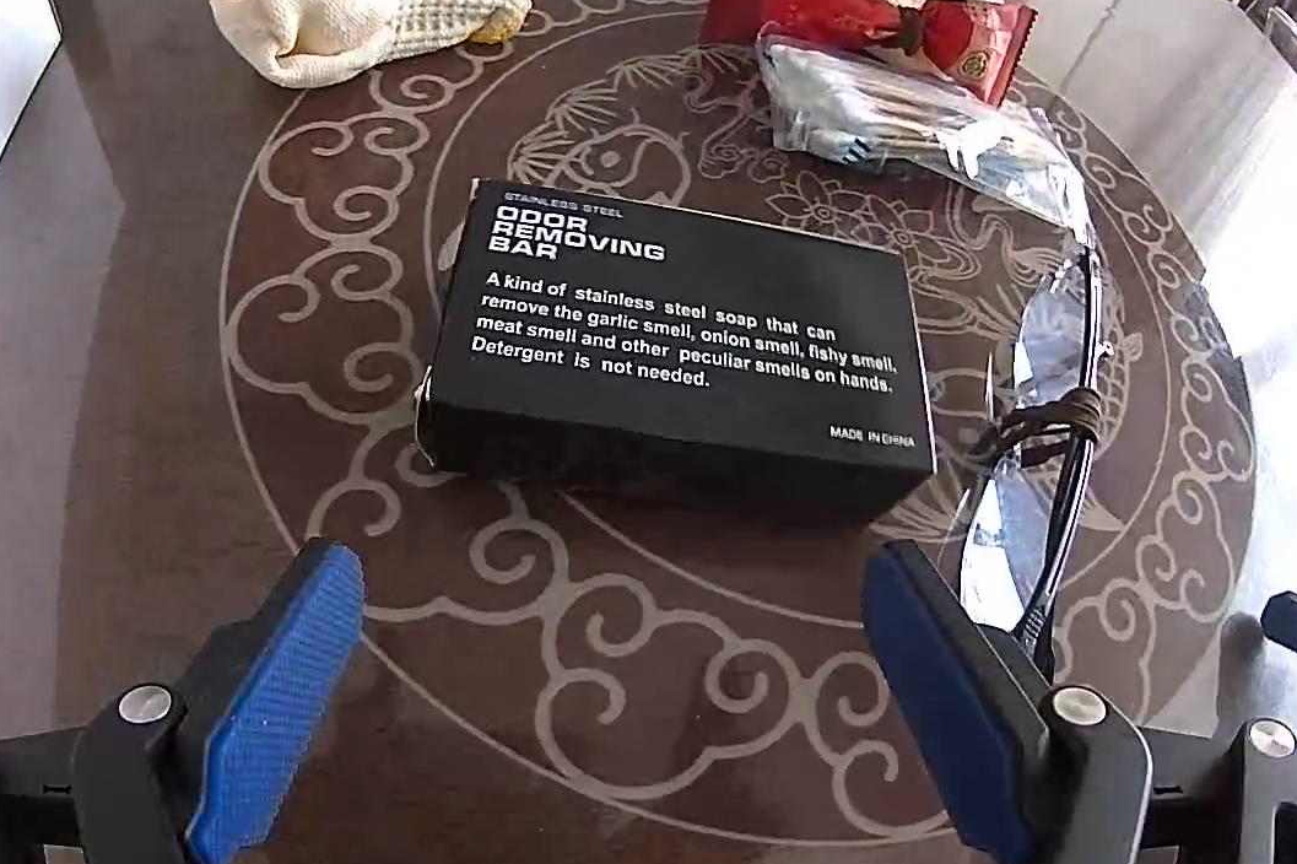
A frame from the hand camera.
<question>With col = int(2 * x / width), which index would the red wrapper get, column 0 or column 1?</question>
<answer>column 1</answer>
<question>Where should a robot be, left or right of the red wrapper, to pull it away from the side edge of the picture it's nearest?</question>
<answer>left</answer>
